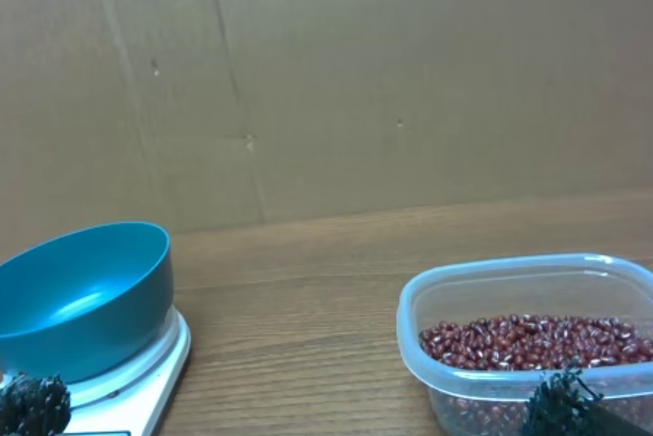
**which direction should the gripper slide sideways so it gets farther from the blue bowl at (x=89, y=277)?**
right

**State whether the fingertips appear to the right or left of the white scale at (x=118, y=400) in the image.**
right

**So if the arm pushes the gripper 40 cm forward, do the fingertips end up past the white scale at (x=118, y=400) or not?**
yes

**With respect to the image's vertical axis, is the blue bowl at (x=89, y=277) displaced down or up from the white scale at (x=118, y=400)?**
up

